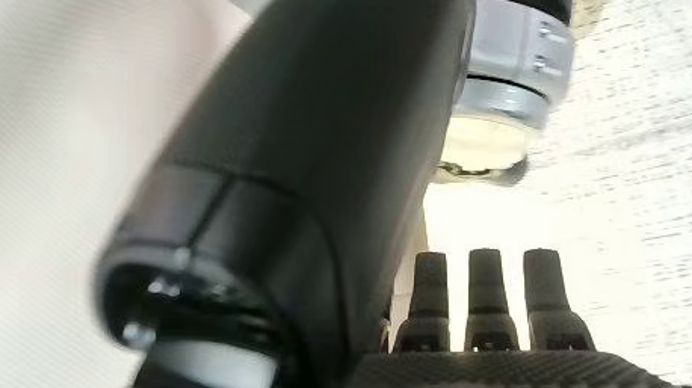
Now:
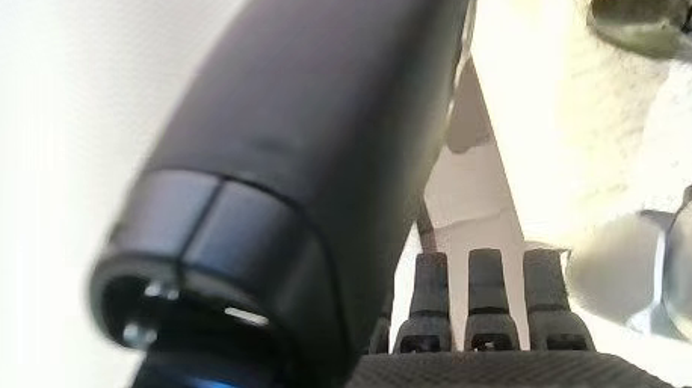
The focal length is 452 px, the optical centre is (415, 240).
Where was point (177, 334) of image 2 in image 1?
on the gripper
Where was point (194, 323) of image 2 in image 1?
on the gripper
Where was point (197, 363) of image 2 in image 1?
on the gripper
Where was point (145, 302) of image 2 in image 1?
on the gripper
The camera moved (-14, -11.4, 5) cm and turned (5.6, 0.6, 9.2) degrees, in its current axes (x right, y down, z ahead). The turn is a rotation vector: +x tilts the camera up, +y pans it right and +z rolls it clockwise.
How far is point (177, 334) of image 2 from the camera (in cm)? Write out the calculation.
Match in image 1: it moves with the camera, so can't triangulate
Depth by eye ≈ 5.5 cm
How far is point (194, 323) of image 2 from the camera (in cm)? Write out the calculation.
Match in image 1: it moves with the camera, so can't triangulate
Depth by eye ≈ 5.5 cm
